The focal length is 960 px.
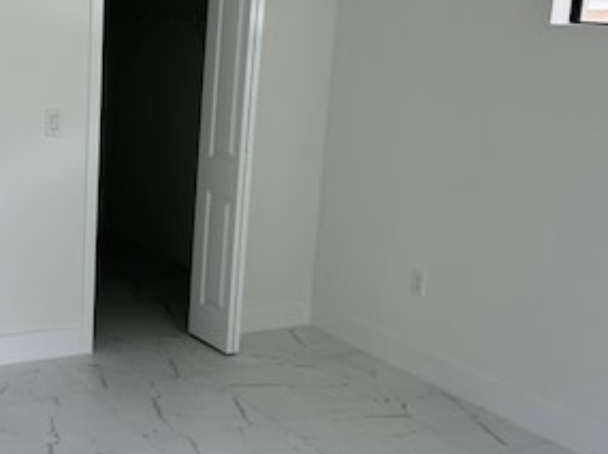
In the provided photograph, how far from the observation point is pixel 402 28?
185 inches

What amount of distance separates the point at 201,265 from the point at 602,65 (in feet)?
7.00

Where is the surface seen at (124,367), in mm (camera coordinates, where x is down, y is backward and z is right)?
(665, -4442, -844)

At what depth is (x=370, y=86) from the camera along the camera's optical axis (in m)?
4.89

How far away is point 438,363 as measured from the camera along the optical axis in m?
4.61

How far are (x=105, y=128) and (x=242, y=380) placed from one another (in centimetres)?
326

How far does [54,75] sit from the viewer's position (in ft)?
13.7

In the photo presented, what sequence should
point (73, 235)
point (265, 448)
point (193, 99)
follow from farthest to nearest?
1. point (193, 99)
2. point (73, 235)
3. point (265, 448)

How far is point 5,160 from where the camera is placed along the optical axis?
4.13m

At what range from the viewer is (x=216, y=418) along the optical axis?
3976mm

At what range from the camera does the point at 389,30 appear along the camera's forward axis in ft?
15.6

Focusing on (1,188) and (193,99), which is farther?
(193,99)

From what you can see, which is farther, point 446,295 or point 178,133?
point 178,133

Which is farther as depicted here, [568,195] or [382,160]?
[382,160]

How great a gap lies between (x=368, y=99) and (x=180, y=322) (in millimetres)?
1562

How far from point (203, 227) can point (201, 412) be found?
1.17m

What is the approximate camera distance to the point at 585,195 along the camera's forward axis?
3934 millimetres

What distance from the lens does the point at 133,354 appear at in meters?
4.63

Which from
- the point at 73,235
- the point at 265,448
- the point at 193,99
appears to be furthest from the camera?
the point at 193,99

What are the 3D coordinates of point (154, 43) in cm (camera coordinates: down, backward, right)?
(-127, -654, -103)

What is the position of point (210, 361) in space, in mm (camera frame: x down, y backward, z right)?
(659, -4667, -462)

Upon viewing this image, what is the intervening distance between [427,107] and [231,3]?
1049 mm

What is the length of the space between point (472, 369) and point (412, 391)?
29 centimetres
